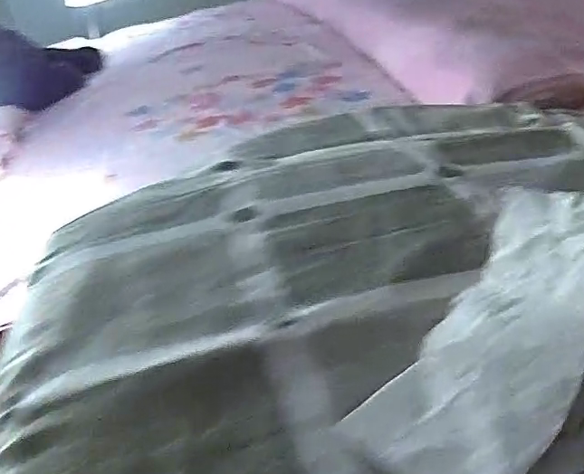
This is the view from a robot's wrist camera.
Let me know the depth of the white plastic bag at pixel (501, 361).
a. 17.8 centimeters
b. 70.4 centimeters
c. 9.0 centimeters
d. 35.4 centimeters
a. 17.8 centimeters
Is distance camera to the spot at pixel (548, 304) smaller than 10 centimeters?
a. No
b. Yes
a. No
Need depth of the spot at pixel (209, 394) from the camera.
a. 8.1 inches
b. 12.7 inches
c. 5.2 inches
a. 8.1 inches
